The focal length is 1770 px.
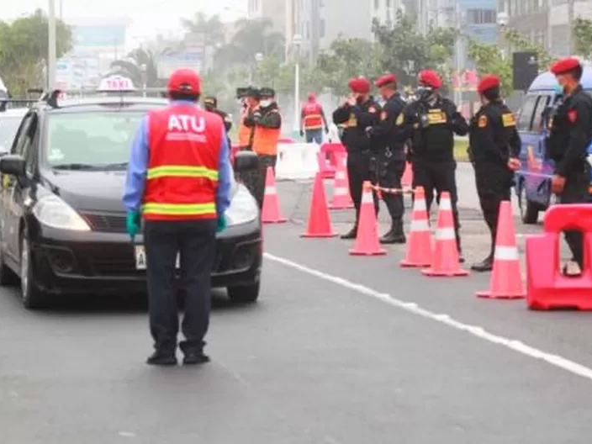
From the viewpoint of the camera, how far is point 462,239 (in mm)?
21017

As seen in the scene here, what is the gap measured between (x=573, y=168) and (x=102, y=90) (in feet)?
14.1

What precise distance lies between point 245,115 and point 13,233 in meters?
10.3

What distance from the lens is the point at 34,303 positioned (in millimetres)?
13660

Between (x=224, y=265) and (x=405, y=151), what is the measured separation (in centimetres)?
703

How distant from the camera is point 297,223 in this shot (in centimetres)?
2457

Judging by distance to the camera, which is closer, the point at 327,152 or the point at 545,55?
the point at 327,152

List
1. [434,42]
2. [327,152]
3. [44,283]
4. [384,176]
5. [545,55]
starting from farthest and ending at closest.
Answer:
[434,42] > [545,55] > [327,152] > [384,176] > [44,283]

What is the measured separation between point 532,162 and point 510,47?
175ft

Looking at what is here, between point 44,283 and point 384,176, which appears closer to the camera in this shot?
point 44,283

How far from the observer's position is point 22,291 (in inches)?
569

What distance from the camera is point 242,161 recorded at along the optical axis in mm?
13516

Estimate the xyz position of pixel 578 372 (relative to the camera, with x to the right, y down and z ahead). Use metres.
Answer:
(1.63, 0.87, 10.15)

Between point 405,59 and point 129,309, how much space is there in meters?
55.7

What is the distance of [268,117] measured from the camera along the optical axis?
24.1m

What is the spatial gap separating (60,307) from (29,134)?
213 centimetres

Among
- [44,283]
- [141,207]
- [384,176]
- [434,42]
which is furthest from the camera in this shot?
[434,42]

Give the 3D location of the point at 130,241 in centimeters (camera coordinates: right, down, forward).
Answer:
(-122, 15, 1308)

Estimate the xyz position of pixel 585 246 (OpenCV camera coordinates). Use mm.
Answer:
(2240, 192, 13621)

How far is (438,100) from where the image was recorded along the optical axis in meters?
18.0

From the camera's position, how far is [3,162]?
1396cm

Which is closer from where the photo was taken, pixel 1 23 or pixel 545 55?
pixel 545 55

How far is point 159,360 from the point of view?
35.3ft
